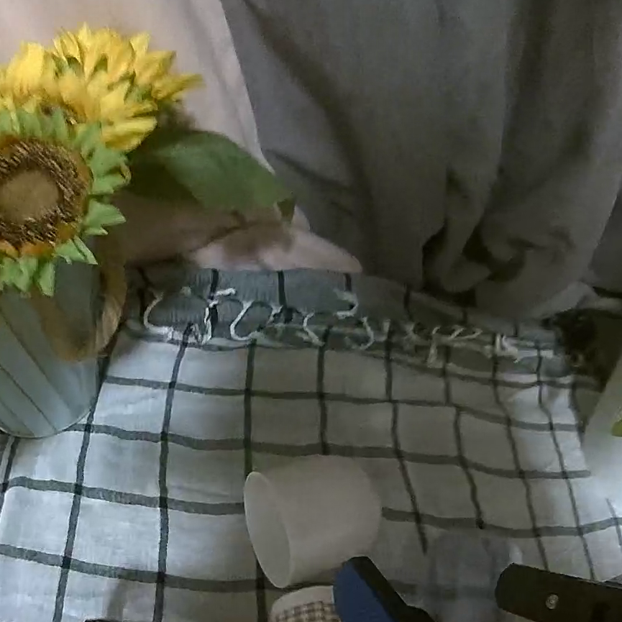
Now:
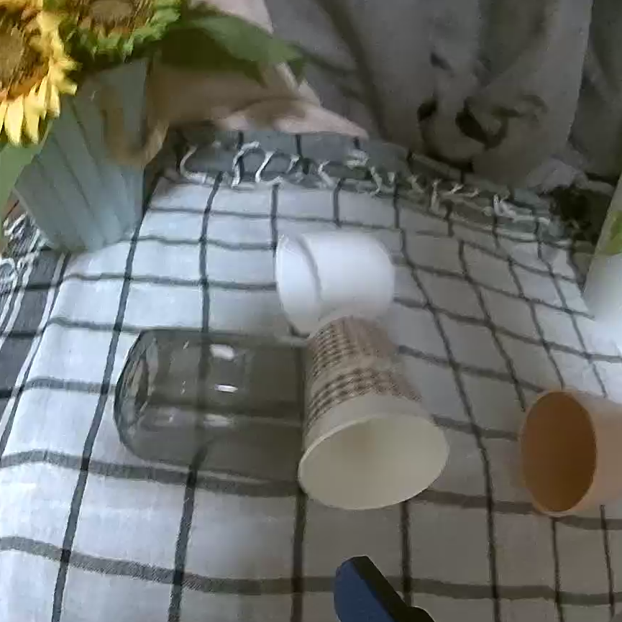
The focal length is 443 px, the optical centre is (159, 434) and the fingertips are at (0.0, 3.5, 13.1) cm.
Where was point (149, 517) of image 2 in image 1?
out of view
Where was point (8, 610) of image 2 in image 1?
out of view
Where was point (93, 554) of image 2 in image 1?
out of view
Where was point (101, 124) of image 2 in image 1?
[37, 318]
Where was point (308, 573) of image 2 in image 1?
out of view
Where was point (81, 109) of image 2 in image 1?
[9, 309]
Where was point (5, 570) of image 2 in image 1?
out of view
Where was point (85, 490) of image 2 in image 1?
out of view
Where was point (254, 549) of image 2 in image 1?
out of view
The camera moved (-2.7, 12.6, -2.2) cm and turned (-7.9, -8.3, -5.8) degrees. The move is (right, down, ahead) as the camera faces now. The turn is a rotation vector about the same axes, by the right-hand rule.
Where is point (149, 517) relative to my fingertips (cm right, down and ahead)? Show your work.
Match in image 1: out of view, so can't triangulate
Depth ~ 22.6 cm
Right of the camera = (x - centre x) * depth / focal length = (149 - 159) * 22.6 / 443 = -0.5 cm
Down from the camera = (y - centre y) * depth / focal length = (517 - 434) * 22.6 / 443 = 4.2 cm
Offset = (right, down, depth) - fingertips = (-0.5, 4.2, 22.6) - (0.0, 3.5, 13.1) = (-0.5, 0.7, 9.5) cm
Between the fingers? no
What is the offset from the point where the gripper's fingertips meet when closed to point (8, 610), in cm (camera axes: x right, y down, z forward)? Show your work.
Match in image 1: out of view, so can't triangulate
Depth ~ 20.3 cm
Right of the camera ~ -7.6 cm
Down from the camera ~ 8.9 cm
Offset = (right, down, depth) - fingertips = (-7.6, 8.9, 20.3) - (0.0, 3.5, 13.1) = (-7.6, 5.4, 7.2) cm
Between the fingers? no
